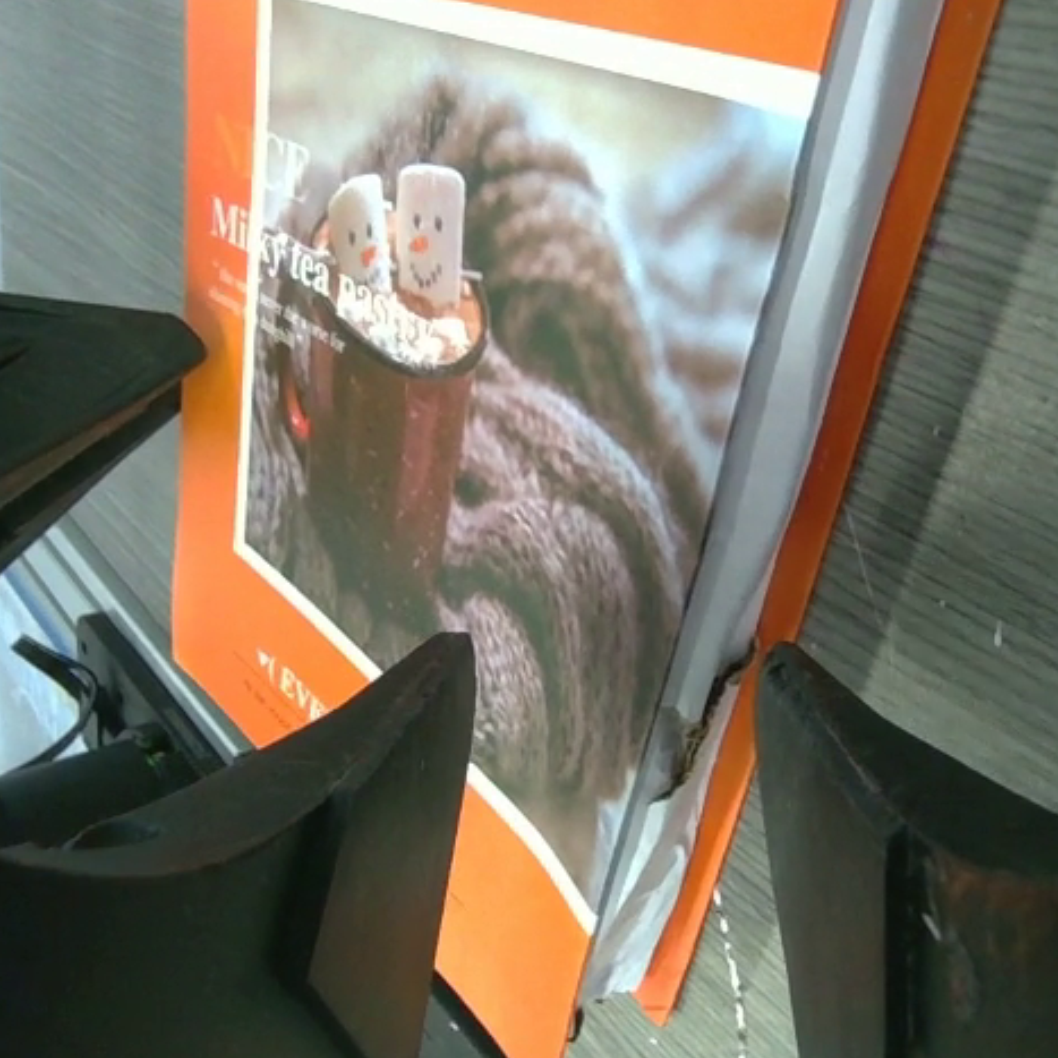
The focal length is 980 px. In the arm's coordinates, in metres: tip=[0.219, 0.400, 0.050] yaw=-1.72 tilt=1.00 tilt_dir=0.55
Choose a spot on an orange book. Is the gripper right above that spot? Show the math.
Orange book: pixel (544, 189)
Where the gripper would land: (625, 654)
Offset right in the image ≈ -0.017 m
Offset up in the image ≈ 0.070 m
Image right, in the arm's axes = (cos(yaw), sin(yaw)) = (cos(-1.72), sin(-1.72)) = (-0.149, -0.989)
Image up, in the arm's axes = (-sin(yaw), cos(yaw)) = (0.989, -0.149)
Move = offset right · image right + offset up · image up = -0.017 · (-0.149, -0.989) + 0.070 · (0.989, -0.149) = (0.072, 0.006) m
Target = tip + move = (0.219, 0.400) + (0.072, 0.006) = (0.291, 0.406) m
Distance to move = √(0.072² + 0.006²) = 0.072 m
Lined up (within 0.02 m)? 0.072 ≥ 0.02, so no
